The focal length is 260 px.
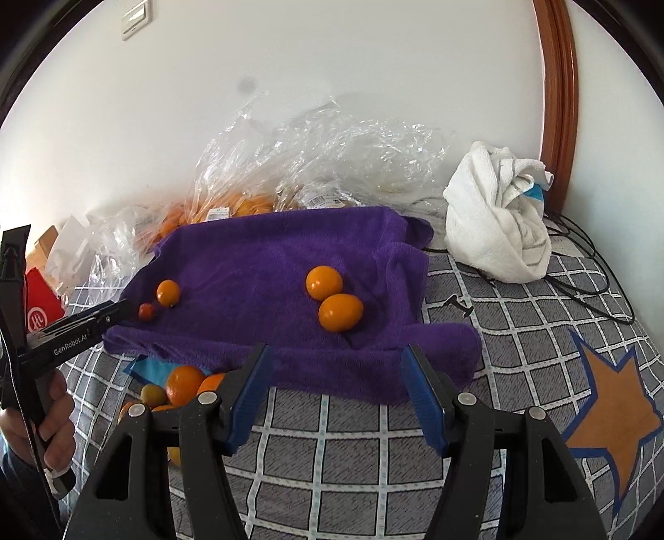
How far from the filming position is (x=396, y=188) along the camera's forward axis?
362mm

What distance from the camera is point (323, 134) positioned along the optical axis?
35.2cm

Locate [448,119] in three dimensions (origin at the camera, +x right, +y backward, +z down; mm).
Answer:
(195, -349, -285)

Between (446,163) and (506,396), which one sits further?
(446,163)

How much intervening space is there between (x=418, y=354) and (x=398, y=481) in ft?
0.328

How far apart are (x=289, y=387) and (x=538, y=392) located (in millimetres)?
198

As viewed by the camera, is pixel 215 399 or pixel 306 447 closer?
pixel 215 399

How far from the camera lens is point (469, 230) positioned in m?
0.236

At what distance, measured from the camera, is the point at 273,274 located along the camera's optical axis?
0.929ft

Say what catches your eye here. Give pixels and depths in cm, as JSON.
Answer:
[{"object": "red fruit", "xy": [146, 312], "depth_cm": 23.9}, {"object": "towel", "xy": [265, 258], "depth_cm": 30.9}, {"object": "white cloth", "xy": [498, 224], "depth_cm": 20.5}]

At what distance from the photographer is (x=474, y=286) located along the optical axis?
23.5 centimetres

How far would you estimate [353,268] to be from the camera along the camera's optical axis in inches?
10.68

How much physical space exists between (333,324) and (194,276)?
0.215 m

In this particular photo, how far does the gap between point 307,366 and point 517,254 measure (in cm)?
21.1

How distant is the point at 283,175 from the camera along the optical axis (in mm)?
387

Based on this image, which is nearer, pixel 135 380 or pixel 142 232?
pixel 135 380

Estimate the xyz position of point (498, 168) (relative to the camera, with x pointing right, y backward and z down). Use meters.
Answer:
(0.187, -0.233, -0.133)

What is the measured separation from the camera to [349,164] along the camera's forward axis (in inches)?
13.86
